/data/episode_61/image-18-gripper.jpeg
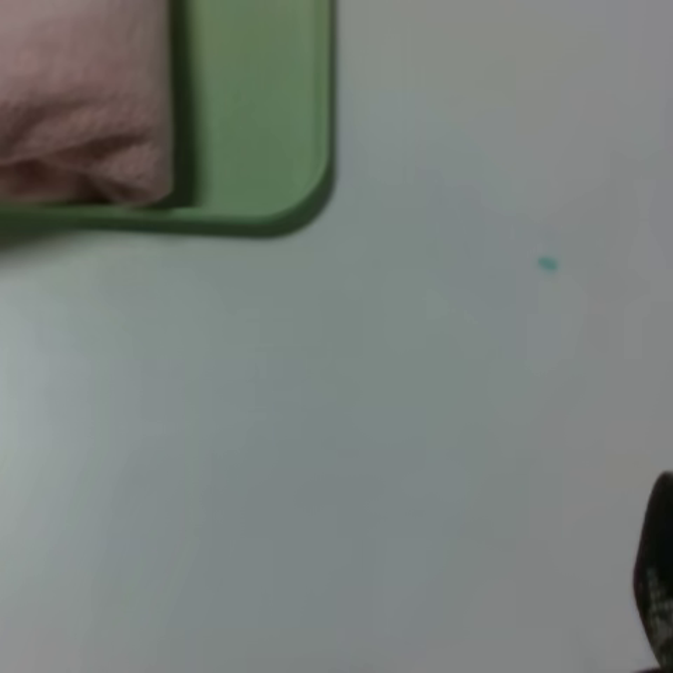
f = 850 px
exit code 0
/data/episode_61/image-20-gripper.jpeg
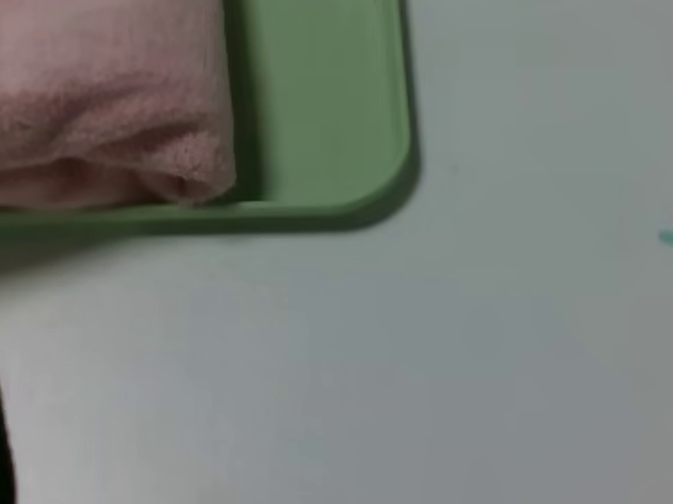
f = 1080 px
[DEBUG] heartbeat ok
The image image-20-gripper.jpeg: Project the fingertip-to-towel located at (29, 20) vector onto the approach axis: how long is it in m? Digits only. 0.261
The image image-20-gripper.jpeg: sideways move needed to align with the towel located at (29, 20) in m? left: 0.133
